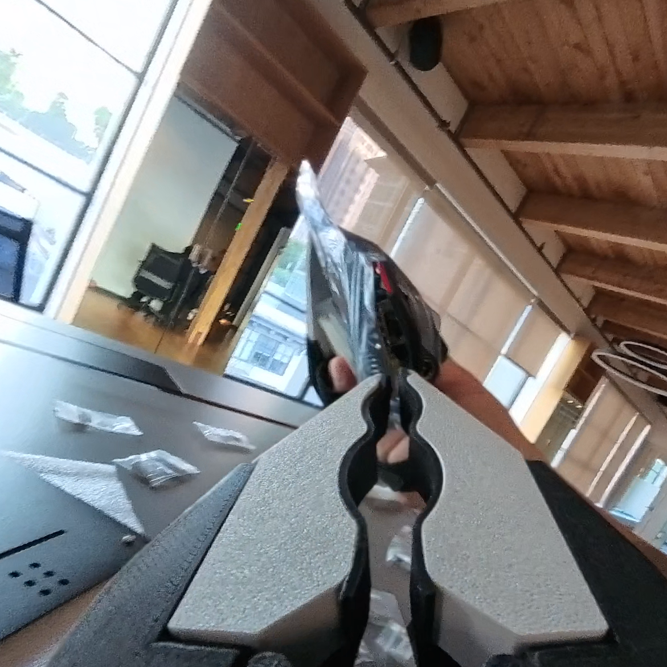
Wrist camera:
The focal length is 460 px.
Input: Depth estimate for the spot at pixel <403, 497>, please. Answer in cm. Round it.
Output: Roughly 62 centimetres
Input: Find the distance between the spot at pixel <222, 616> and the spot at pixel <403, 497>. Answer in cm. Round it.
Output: Roughly 60 centimetres
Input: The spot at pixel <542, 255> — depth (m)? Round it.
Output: Roughly 4.80 metres
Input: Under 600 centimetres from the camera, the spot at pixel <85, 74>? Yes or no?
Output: Yes
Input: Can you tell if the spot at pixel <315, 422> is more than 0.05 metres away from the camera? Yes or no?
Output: Yes
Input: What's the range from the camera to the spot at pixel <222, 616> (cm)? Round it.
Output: Roughly 6 centimetres
